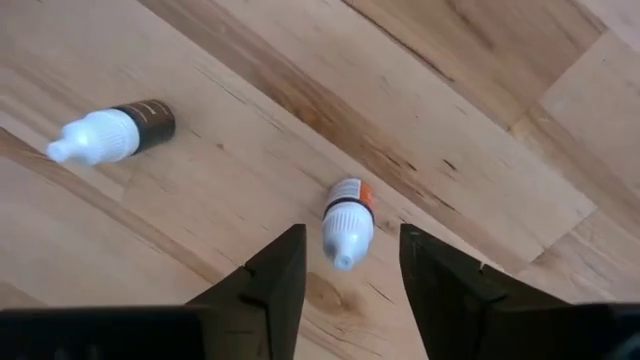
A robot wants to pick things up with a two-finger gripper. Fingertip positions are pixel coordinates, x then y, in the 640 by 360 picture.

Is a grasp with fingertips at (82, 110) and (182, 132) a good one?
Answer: Yes

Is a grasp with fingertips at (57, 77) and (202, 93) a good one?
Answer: No

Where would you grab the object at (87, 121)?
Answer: [[102, 185], [161, 57]]

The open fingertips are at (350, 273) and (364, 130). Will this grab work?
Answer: Yes

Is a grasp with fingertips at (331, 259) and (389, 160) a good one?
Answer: Yes

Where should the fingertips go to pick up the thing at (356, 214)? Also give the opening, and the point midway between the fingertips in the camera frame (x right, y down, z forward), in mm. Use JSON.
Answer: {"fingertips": [[293, 212], [408, 201]], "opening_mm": 44, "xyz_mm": [9, 10, 123]}

